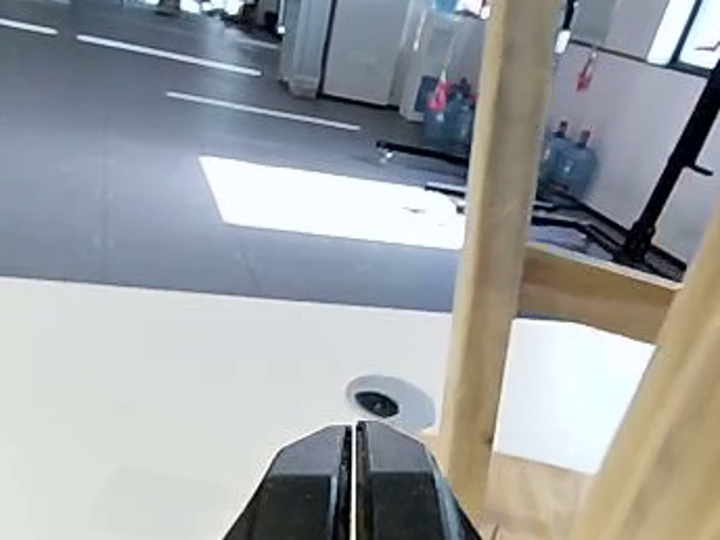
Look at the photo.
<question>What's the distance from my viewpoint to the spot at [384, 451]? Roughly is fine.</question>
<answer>approximately 8 centimeters</answer>
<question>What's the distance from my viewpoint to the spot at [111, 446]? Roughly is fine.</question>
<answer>approximately 30 centimeters</answer>
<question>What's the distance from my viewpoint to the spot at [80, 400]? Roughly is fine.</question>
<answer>approximately 33 centimeters</answer>
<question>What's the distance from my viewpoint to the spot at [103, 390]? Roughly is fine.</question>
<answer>approximately 34 centimeters</answer>
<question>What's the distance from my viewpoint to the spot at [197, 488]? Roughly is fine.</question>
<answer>approximately 29 centimeters</answer>
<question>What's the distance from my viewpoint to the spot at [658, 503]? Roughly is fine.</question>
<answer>approximately 8 centimeters</answer>
